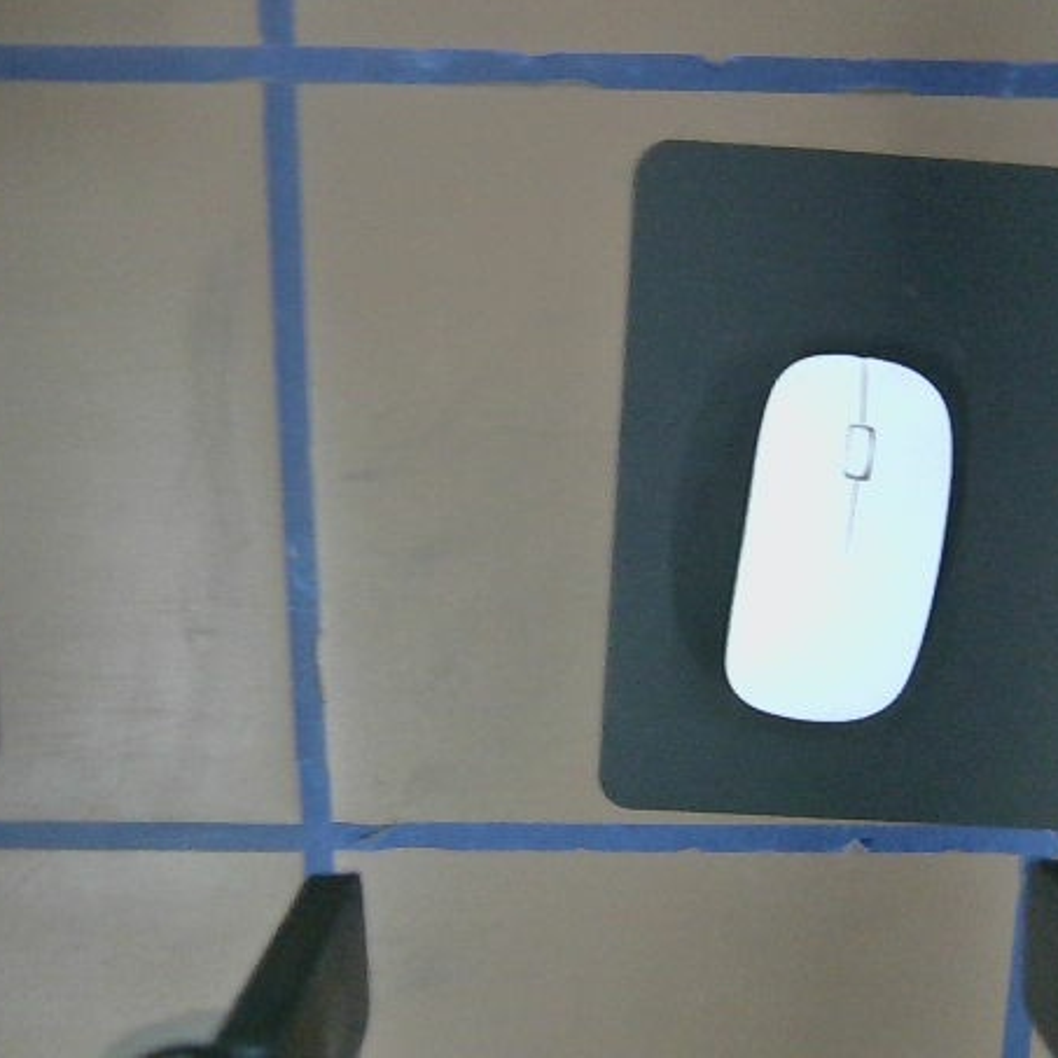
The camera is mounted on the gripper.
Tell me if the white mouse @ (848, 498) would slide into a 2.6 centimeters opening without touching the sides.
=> No.
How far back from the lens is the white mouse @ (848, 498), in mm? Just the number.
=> 317
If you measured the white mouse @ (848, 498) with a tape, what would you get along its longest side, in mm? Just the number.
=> 112
